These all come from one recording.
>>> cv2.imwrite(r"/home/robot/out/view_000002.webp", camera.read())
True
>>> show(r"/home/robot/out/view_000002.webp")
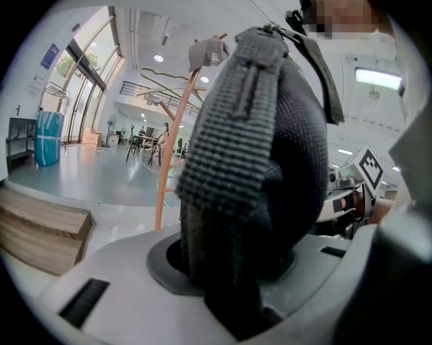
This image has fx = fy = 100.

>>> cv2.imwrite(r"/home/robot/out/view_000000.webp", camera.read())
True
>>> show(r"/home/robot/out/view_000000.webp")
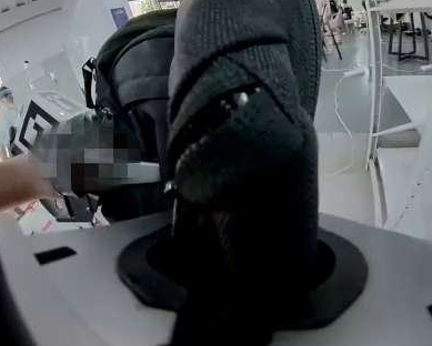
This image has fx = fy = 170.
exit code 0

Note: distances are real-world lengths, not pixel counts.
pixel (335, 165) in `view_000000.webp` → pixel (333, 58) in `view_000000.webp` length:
2.32 m.
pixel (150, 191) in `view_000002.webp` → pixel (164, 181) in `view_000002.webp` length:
1.24 m.
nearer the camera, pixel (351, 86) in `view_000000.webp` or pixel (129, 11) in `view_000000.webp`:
Pixel (351, 86) in `view_000000.webp`.
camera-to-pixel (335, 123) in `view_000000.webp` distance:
0.98 m.
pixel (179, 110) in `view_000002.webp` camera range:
0.39 m.
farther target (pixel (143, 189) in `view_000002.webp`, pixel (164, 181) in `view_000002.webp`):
Pixel (143, 189) in `view_000002.webp`.
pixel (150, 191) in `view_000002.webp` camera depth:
1.36 m.
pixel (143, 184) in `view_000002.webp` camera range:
1.52 m.
